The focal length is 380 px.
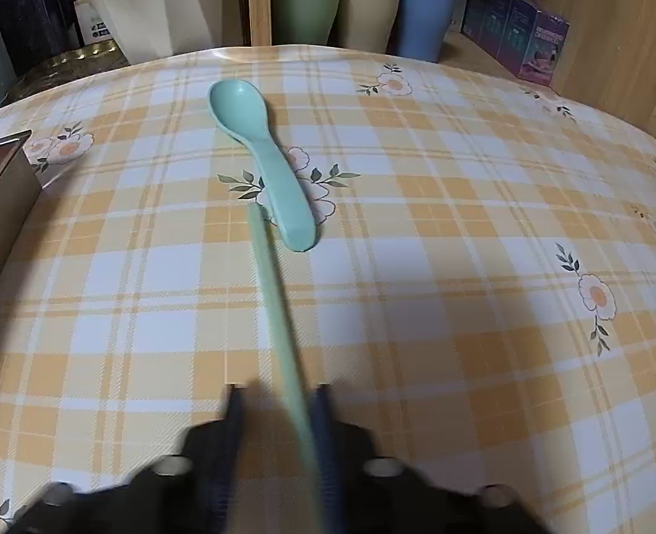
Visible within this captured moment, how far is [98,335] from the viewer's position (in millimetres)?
133

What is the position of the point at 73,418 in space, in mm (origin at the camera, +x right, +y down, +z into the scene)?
(-94, 56, 110)

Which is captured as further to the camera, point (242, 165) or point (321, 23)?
point (321, 23)

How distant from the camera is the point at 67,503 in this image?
5.2 centimetres

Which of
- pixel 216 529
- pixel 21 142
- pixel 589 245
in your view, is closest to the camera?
pixel 216 529

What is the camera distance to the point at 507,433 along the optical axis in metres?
0.126

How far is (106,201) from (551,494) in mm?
257

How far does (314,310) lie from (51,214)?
0.528ft

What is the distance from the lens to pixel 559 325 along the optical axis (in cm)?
16.0

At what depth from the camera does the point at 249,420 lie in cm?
12.1

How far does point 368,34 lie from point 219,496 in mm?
418

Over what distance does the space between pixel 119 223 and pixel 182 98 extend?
5.32 inches

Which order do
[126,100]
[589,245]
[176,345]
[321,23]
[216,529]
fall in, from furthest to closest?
[321,23], [126,100], [589,245], [176,345], [216,529]

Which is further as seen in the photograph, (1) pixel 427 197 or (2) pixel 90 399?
(1) pixel 427 197

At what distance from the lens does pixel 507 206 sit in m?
0.211

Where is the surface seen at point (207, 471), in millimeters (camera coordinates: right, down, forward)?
(-26, 45, 73)

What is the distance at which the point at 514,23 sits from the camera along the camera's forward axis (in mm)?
409

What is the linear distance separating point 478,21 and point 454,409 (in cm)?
61.8

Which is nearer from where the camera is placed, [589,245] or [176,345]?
[176,345]

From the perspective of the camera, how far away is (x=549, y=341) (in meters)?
0.154

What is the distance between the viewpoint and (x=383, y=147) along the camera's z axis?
0.758 feet

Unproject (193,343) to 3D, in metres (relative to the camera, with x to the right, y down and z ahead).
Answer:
(-0.051, 0.029, 0.137)

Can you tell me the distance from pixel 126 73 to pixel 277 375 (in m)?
0.313
